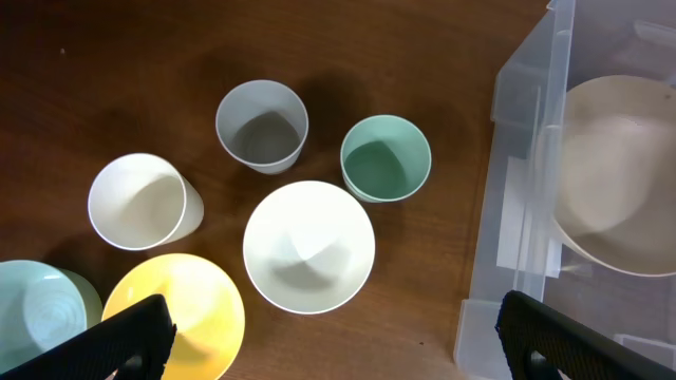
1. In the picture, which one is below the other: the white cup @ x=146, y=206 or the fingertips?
The fingertips
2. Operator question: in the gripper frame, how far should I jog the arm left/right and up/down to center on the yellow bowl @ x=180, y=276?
Left 6.1 in, down 5.9 in
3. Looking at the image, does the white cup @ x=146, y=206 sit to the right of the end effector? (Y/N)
N
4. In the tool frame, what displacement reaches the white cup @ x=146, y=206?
Left 7.6 in, down 3.6 in, forward 9.0 in
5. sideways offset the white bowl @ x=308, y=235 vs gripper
Left 1.2 in
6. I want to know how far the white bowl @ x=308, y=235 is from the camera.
14.1 in
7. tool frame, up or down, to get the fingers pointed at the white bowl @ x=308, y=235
Down
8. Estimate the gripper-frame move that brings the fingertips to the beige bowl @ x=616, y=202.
Right 12.5 in, down 4.3 in, forward 10.7 in
